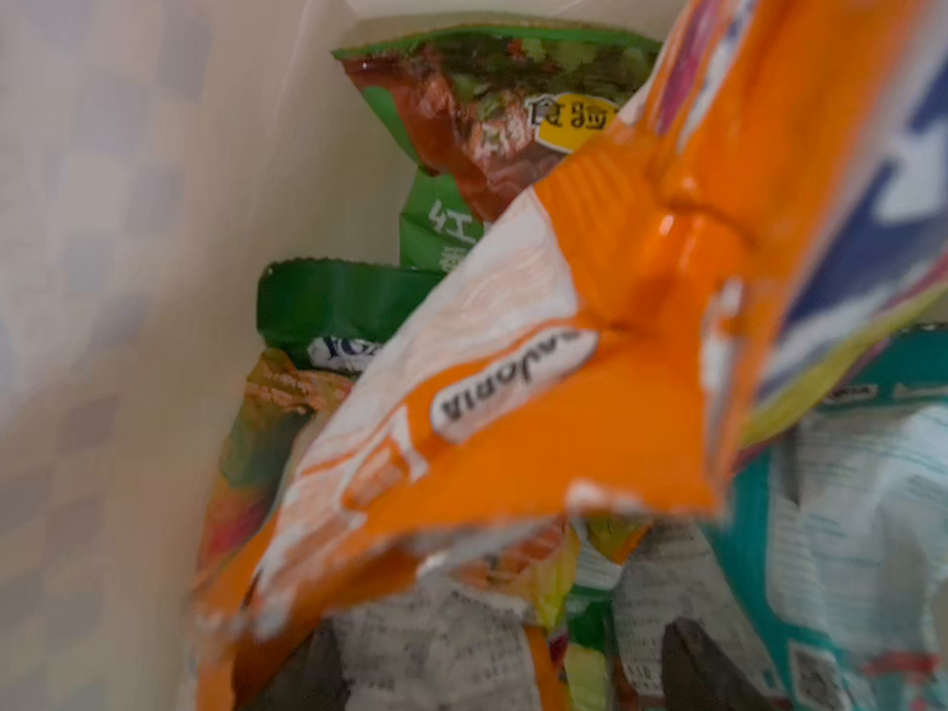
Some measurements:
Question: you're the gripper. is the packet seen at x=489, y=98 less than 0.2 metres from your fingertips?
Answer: yes

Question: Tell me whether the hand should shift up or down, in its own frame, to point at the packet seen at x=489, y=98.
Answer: up

